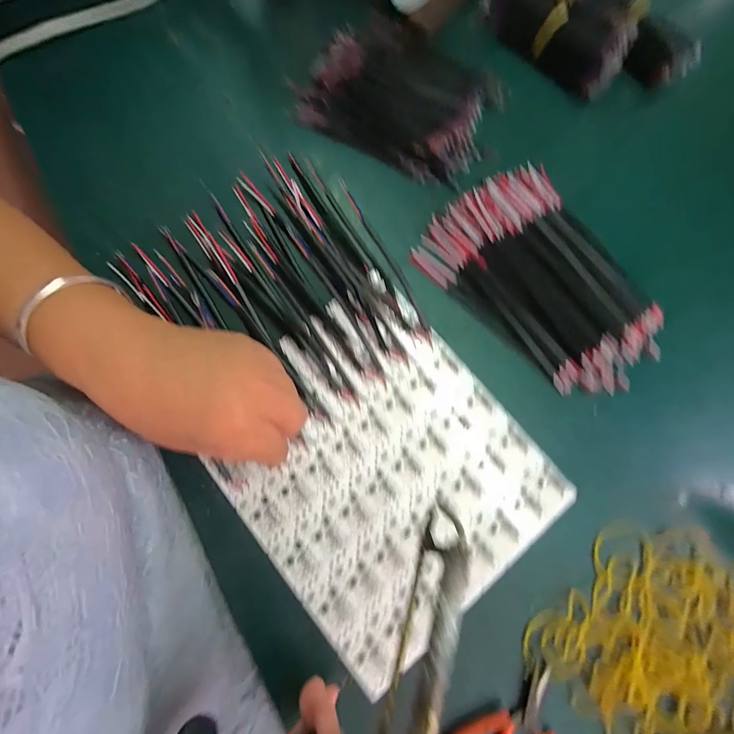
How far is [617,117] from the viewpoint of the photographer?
36.7cm

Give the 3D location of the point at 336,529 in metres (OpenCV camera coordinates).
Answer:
(-0.023, 0.120, 0.265)

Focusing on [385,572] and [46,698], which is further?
[385,572]

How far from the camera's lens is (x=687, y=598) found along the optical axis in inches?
10.16

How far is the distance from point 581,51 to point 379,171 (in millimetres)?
216

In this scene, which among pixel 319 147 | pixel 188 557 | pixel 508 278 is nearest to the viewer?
pixel 188 557

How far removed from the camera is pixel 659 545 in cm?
26.6

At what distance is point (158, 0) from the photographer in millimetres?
370

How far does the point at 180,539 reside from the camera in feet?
0.85

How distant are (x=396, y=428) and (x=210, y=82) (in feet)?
1.26

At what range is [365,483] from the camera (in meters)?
0.27

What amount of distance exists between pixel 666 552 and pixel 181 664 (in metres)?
0.35

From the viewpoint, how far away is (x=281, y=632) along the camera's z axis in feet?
0.87

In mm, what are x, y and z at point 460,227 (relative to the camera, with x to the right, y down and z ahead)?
(80, -119, 306)

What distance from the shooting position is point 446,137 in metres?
0.32

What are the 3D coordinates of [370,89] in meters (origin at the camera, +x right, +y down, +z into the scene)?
(0.003, -0.259, 0.335)

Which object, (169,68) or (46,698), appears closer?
(46,698)

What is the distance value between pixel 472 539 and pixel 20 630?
0.827 feet

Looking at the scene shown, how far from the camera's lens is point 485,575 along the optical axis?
0.26 metres

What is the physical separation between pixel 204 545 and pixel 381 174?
349mm

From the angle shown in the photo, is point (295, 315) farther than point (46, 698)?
Yes

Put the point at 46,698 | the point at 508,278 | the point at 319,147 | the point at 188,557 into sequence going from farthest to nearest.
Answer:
the point at 319,147
the point at 508,278
the point at 188,557
the point at 46,698

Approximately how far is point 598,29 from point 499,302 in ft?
0.93
